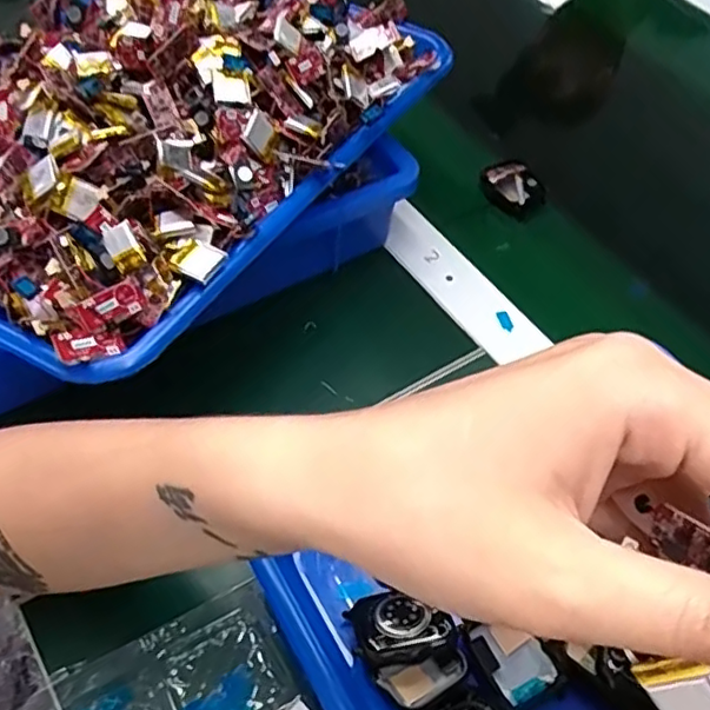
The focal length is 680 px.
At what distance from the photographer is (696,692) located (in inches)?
6.20

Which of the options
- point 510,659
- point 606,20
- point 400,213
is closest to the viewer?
point 510,659

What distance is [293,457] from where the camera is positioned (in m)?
0.166

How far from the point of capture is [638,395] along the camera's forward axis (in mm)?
138

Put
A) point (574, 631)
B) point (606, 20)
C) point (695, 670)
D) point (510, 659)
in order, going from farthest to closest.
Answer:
point (606, 20)
point (510, 659)
point (695, 670)
point (574, 631)

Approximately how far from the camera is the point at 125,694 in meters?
0.294

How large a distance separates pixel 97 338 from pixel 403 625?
0.591ft

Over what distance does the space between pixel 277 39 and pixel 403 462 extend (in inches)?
12.92

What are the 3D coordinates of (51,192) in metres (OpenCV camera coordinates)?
(-0.143, -0.075, 0.328)

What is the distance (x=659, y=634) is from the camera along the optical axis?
130mm

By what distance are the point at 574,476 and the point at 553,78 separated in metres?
1.450

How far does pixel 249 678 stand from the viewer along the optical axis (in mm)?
298

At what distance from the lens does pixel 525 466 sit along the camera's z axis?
0.459 ft

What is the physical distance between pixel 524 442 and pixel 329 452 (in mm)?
46

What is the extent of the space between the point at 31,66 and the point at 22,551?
281mm

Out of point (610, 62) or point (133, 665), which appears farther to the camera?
point (610, 62)

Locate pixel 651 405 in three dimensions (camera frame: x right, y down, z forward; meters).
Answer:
(0.059, 0.011, 0.138)

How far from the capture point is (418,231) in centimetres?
46.3

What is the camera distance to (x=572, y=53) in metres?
1.408

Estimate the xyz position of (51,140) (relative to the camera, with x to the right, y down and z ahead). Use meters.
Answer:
(-0.157, -0.109, 0.363)

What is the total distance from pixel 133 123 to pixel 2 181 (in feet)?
0.234

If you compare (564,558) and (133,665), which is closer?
(564,558)

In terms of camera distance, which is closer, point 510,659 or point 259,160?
point 510,659
